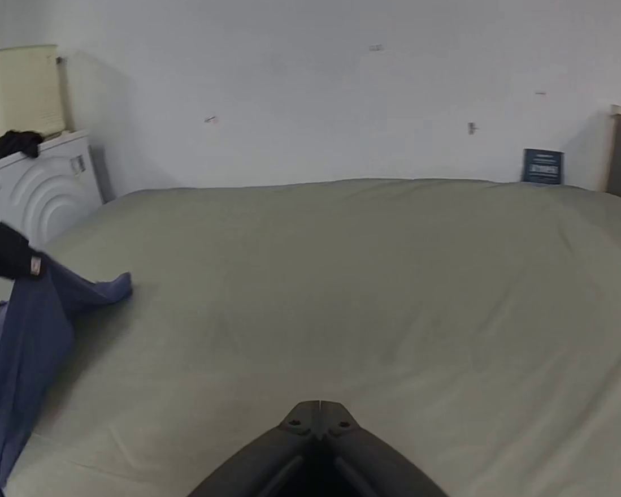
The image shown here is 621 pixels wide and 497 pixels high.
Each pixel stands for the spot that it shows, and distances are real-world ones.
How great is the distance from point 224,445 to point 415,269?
39.6cm

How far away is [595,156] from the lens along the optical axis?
2.994 ft

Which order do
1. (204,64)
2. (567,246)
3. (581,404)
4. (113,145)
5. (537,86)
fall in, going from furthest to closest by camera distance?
(113,145), (204,64), (537,86), (567,246), (581,404)

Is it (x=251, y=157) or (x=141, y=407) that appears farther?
(x=251, y=157)

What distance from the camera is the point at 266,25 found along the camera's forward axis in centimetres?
98.2

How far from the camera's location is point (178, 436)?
10.95 inches

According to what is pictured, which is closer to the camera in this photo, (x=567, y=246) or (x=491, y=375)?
(x=491, y=375)

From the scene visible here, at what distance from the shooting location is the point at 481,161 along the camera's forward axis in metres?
1.049

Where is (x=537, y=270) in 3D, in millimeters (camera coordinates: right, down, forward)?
(397, 34, 471)

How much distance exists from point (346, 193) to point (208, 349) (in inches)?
25.94

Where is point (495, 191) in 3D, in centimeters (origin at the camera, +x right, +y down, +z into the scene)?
(56.6, -18.2, 87.4)

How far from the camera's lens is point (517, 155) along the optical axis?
1.007 metres

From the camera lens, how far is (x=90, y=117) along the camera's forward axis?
49.38 inches

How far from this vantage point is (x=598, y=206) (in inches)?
27.88

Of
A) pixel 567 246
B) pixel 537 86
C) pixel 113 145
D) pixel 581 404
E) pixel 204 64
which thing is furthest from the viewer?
pixel 113 145

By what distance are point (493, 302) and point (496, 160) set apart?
85.1 centimetres

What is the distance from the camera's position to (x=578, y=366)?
28.2 cm

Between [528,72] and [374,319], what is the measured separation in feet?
3.612

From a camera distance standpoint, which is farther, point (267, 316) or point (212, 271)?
point (212, 271)

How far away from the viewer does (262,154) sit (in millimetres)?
1200

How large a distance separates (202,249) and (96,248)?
361mm

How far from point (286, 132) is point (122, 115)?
786 millimetres

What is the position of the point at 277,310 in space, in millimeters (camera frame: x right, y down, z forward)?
(-49, 90, 459)
